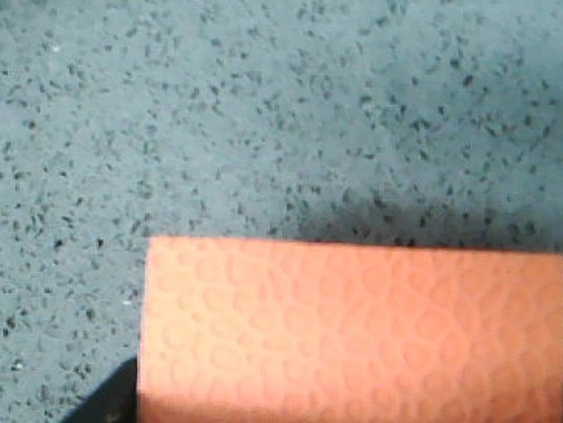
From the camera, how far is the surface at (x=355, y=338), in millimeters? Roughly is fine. 97 millimeters
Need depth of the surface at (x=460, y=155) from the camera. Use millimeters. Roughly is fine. 171 millimeters
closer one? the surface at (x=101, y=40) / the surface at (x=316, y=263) the surface at (x=316, y=263)
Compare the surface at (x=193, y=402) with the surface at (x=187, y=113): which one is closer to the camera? the surface at (x=193, y=402)
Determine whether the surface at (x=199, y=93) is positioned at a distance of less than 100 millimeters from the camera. no
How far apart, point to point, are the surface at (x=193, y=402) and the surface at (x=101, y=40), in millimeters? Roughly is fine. 124 millimeters
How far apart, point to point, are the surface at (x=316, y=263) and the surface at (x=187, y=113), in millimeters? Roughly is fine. 96 millimeters
